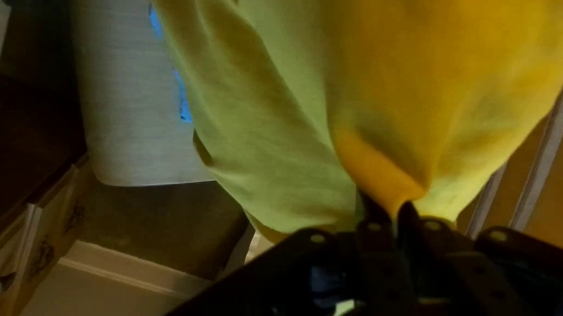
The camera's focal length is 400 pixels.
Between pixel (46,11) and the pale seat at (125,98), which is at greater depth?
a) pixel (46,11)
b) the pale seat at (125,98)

a)

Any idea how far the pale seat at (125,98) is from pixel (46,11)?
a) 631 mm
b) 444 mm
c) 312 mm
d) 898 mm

b)

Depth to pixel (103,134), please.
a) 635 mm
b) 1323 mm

a)

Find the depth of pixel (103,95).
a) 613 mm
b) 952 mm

a)

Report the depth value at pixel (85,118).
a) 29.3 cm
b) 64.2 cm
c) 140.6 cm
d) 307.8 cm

b)

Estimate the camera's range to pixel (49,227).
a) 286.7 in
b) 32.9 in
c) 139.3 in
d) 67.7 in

b)

